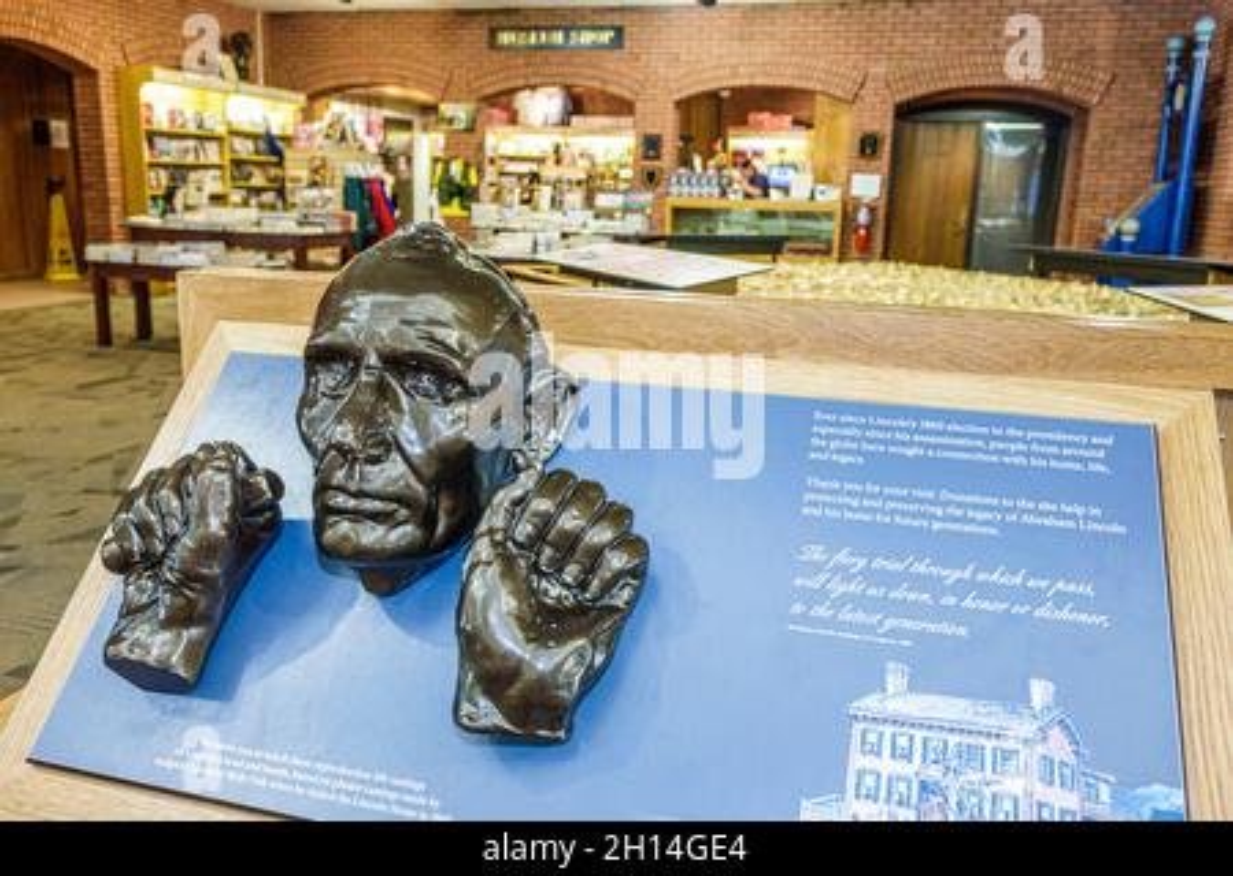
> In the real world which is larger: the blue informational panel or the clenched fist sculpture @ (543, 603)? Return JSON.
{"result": "blue informational panel"}
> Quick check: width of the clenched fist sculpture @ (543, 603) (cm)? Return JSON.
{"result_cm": 9.5}
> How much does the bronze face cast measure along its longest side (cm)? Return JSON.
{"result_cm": 22.4}
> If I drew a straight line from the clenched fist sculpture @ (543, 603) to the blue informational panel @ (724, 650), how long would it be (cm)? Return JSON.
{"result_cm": 11.4}
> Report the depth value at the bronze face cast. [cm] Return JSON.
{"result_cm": 85.0}
